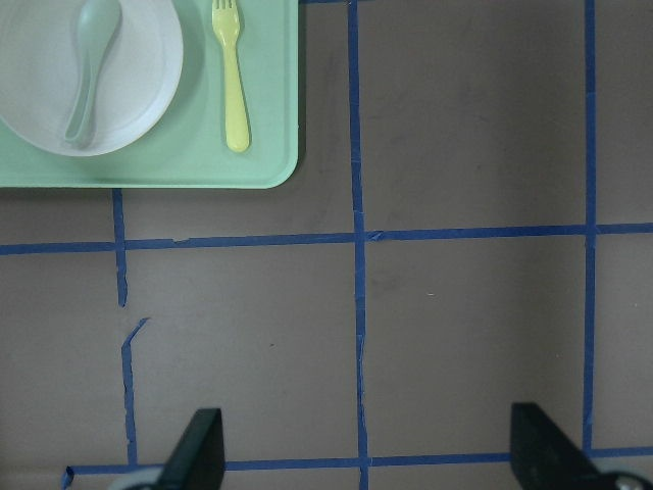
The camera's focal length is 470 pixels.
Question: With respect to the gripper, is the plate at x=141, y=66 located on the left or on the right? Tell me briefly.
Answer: Should be left.

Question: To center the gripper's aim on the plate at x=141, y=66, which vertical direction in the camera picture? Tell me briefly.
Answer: The gripper should go up.

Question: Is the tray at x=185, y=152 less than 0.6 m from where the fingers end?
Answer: yes

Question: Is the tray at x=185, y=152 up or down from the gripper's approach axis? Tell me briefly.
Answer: It's up in the gripper's frame.

